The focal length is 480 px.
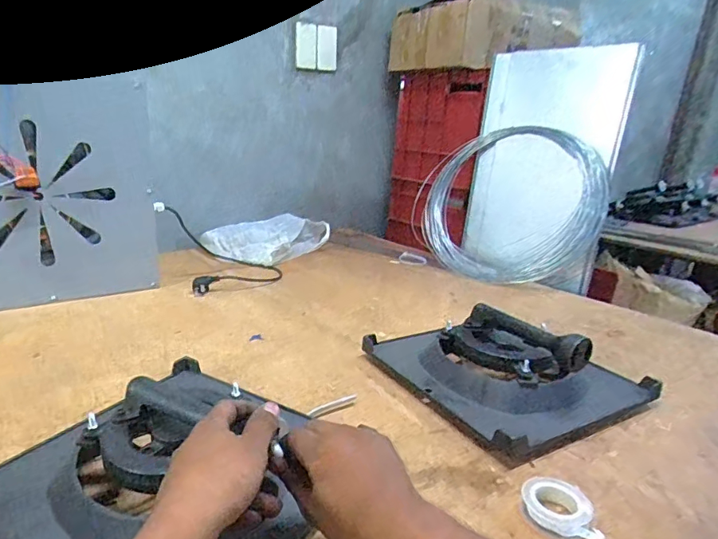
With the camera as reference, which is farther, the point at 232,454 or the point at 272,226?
the point at 272,226

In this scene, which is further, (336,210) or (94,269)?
(336,210)

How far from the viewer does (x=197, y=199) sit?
1360 millimetres

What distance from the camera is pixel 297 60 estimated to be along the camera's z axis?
1420 millimetres

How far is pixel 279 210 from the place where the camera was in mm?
1521

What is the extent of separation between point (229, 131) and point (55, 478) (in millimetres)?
1101

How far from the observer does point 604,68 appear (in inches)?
44.65

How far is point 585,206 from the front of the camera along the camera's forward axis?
1155 millimetres

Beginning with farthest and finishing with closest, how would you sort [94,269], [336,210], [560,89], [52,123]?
[336,210], [560,89], [94,269], [52,123]

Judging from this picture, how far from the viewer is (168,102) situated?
4.030 ft

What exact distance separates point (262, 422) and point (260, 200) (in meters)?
1.189

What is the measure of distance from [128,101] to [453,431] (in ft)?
2.629

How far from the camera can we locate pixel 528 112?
1282mm

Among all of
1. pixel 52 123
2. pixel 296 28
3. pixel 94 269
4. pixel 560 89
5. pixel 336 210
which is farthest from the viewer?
pixel 336 210

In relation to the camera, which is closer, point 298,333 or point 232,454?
point 232,454

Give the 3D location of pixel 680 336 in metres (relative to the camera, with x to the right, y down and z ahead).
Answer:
(0.598, 0.128, 0.940)

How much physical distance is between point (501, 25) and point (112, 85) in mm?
1052

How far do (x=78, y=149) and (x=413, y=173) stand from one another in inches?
41.73

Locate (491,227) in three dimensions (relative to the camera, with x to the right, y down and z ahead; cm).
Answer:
(36.3, -11.4, 136.4)

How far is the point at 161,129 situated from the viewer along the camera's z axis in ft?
4.072

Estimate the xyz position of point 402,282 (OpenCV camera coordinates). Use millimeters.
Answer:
(100, 32, 1136)

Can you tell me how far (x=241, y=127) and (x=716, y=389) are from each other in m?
1.207

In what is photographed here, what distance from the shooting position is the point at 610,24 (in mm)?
2322
